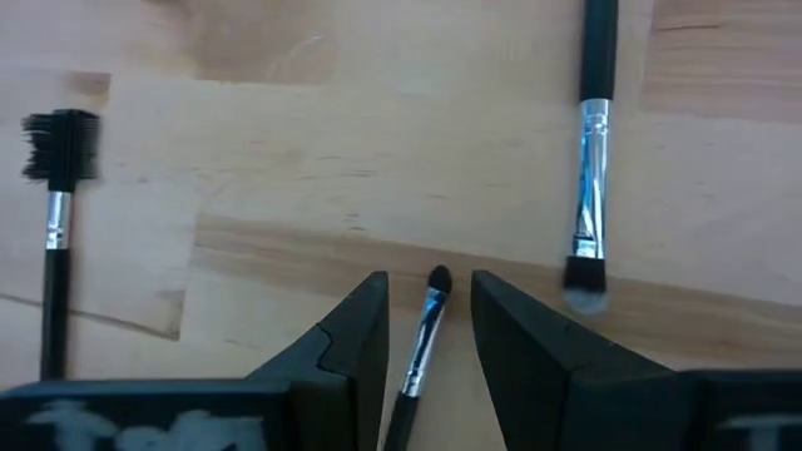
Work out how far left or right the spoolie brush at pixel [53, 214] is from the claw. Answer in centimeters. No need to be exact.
Just about 14 centimeters left.
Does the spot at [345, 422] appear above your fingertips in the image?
No.
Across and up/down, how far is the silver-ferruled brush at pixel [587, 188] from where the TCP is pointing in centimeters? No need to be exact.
Go 4 centimeters right and 3 centimeters up.
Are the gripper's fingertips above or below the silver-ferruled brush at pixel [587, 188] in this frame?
The gripper's fingertips appear below the silver-ferruled brush at pixel [587, 188] in the frame.
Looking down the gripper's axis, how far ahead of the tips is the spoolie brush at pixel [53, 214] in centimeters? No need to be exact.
4 centimeters along the approach axis.
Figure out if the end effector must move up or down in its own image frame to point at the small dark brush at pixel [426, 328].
Direction: down.
